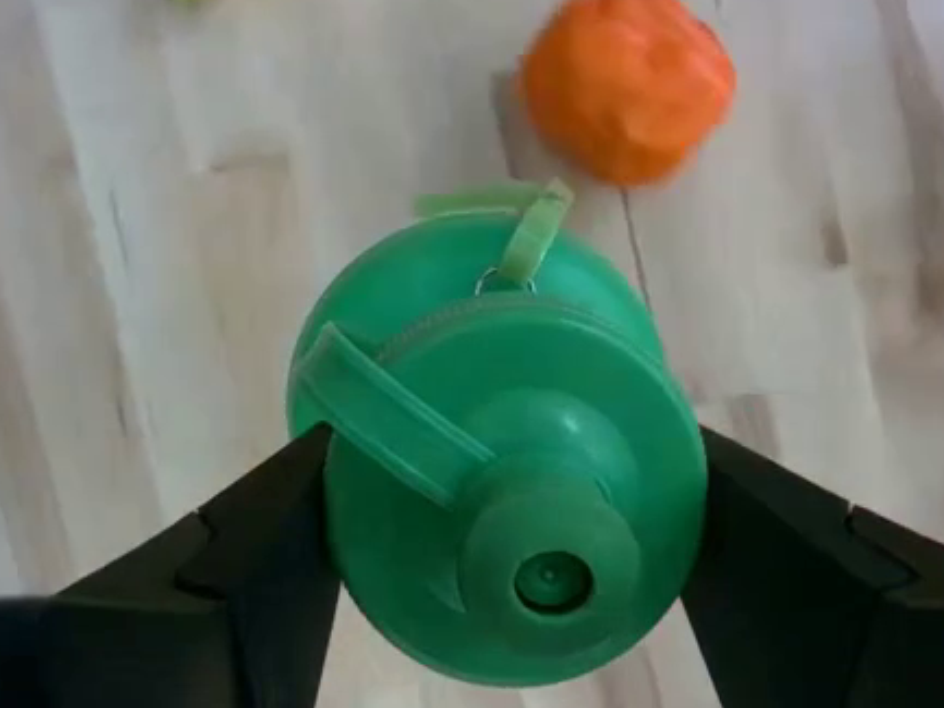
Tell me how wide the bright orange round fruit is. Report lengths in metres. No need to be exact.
0.07 meters

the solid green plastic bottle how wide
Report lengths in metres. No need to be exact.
0.04 meters

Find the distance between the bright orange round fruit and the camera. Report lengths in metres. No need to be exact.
0.23 meters

